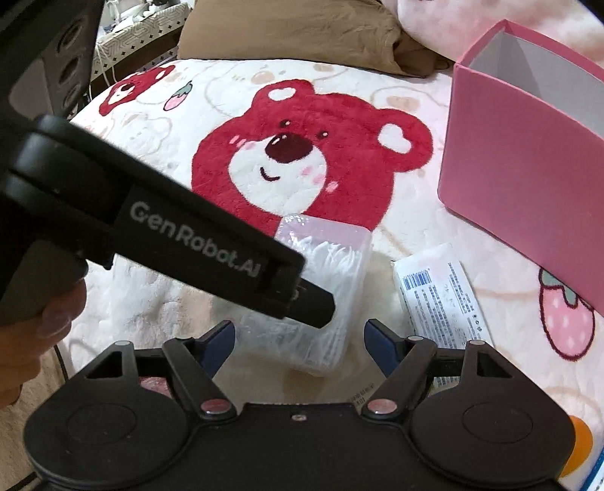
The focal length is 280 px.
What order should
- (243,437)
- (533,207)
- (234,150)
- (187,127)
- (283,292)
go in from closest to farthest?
(243,437) → (283,292) → (533,207) → (234,150) → (187,127)

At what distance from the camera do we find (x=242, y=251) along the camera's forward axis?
67mm

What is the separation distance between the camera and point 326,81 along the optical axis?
0.30 m

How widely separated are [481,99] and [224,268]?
0.14m

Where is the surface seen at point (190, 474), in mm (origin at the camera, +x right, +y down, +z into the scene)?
(-19, 38, 37)

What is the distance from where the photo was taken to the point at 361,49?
10.54 inches

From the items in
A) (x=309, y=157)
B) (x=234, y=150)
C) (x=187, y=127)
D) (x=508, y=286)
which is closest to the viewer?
(x=508, y=286)

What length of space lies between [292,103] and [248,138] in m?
0.07

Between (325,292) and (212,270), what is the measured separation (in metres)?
0.07

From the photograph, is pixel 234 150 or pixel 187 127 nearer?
pixel 234 150

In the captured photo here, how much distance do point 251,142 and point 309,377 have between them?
228mm

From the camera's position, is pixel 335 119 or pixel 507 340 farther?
pixel 335 119

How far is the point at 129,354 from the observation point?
73mm

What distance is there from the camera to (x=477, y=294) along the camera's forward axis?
152 mm

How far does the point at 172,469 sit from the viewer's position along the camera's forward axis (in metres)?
0.04

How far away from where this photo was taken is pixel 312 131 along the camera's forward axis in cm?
25.3

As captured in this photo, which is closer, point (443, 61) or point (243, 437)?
point (243, 437)

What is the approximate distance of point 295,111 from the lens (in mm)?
278

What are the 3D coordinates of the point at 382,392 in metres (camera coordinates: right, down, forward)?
(0.020, 0.032, 0.062)

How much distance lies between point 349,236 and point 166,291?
143mm

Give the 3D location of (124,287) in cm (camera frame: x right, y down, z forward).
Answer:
(-14.5, 2.0, 19.9)

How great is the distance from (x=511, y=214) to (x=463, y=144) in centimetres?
5.5

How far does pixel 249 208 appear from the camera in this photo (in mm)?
222
